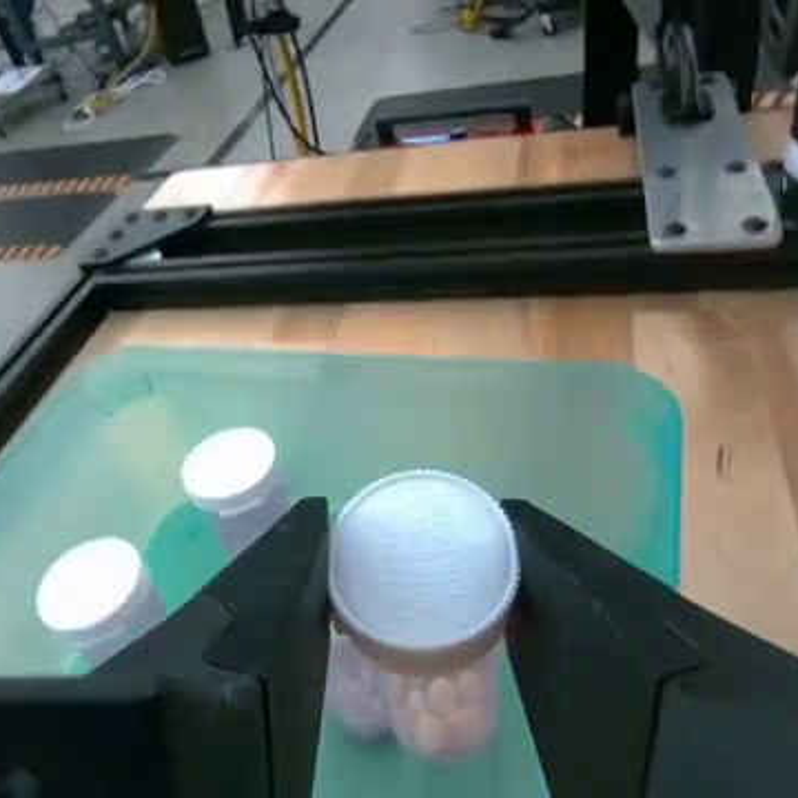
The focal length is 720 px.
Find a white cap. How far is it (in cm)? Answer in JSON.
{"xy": [424, 561], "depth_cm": 9.5}
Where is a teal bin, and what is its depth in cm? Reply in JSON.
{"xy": [557, 433], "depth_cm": 20.3}
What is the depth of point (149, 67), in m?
3.840
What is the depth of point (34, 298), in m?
2.221
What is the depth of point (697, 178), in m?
0.329
